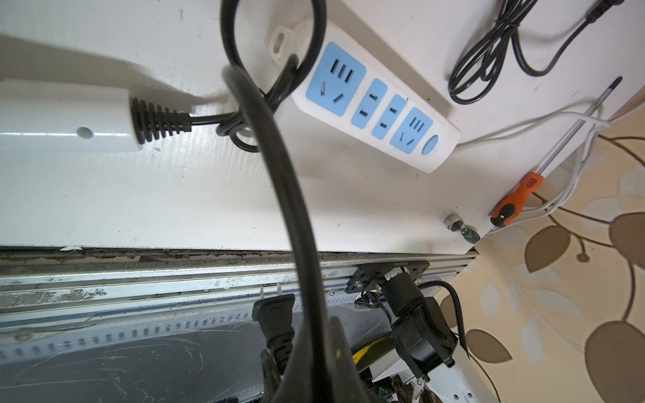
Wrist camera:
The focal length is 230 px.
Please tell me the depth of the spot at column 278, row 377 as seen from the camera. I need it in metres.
~0.251 m
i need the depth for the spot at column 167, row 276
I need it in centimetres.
~23.9 cm
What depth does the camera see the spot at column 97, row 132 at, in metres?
~0.115 m
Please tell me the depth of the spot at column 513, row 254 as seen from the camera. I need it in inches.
~21.5 in
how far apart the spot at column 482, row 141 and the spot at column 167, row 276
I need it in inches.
~16.0 in
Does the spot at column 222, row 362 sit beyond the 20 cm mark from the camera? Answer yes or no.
yes
